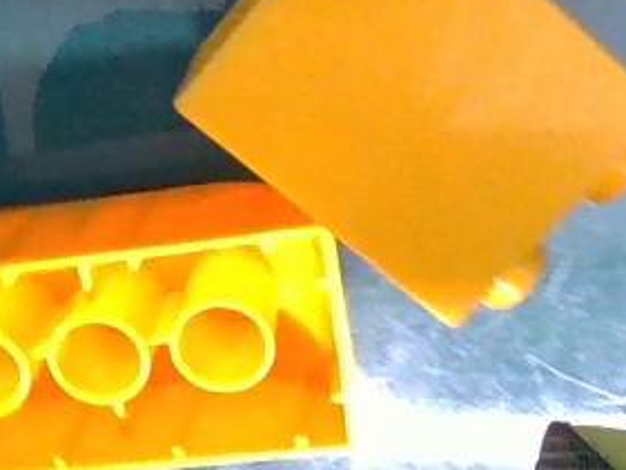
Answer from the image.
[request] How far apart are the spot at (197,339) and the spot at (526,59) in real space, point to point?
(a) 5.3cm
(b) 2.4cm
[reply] a
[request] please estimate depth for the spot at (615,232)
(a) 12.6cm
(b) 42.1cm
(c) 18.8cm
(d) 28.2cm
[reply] a
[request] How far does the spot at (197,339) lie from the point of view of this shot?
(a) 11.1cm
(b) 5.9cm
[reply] a
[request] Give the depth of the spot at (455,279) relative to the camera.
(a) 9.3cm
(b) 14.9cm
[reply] a
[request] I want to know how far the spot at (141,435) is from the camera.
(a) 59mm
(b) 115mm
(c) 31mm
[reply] b
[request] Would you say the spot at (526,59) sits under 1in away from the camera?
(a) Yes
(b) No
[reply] b
